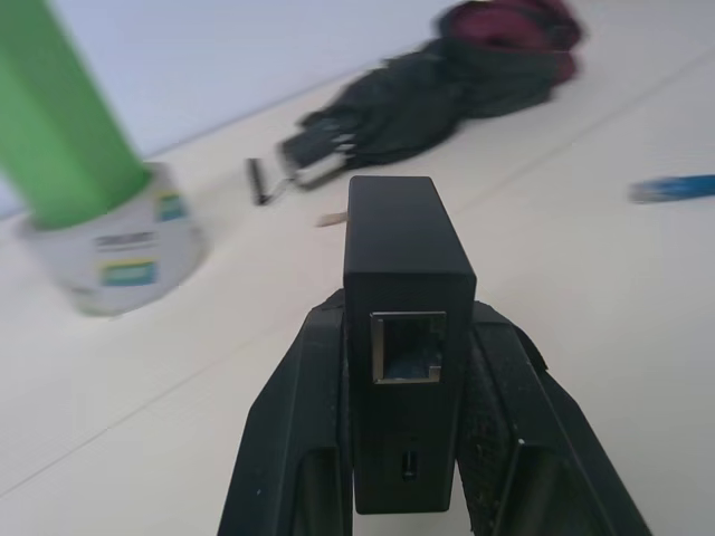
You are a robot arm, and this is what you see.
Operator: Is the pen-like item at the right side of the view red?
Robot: No, the pen-like item at the right is blue.
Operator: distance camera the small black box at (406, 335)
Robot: It's about 69 mm away.
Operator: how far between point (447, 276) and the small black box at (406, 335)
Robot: 11 mm or so.
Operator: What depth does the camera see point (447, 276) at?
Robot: Point (447, 276) sits about 66 mm away.
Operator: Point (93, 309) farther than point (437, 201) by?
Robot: Something like 188 mm.
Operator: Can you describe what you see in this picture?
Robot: Your dark gripper fingers are around a black block with a square opening, above a pale surface with a green object in a whitish round holder, a folded umbrella and a blue pen-like item in the blurry background.
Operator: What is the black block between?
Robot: Your gripper's two dark fingers
